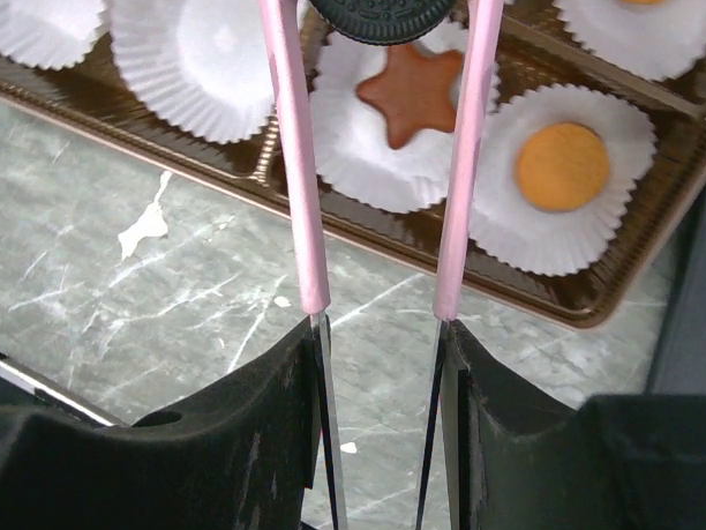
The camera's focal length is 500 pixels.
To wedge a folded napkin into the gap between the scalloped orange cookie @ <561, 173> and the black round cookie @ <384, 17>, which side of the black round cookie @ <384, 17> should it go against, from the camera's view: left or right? right
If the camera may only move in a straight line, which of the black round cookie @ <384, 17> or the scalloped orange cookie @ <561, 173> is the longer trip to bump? the scalloped orange cookie
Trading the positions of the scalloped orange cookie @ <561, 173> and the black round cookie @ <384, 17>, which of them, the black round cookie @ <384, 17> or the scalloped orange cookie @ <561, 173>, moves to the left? the scalloped orange cookie
